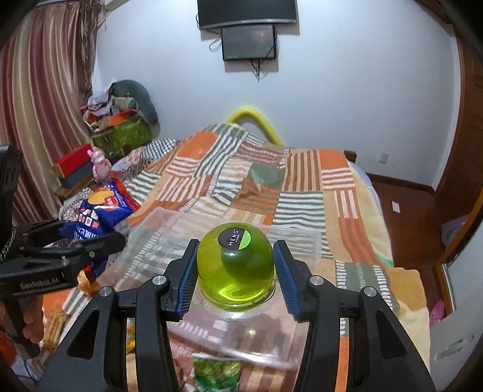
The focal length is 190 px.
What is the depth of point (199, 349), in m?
0.163
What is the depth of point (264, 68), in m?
1.123
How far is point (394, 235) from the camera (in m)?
0.911
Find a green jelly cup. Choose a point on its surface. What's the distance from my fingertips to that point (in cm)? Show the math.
Where the fingertips would meet: pixel (237, 251), depth ≈ 12.9 cm
Green jelly cup: pixel (234, 257), depth ≈ 9.1 cm
Forward = object depth - fingertip depth = 9.1 - 12.9 = -3.8 cm
Right of the fingertips ≈ -0.2 cm
Down from the fingertips ≈ -0.8 cm
Total distance = sqrt(forward^2 + right^2 + down^2) = sqrt((-3.8)^2 + (-0.2)^2 + (-0.8)^2) = 3.9 cm
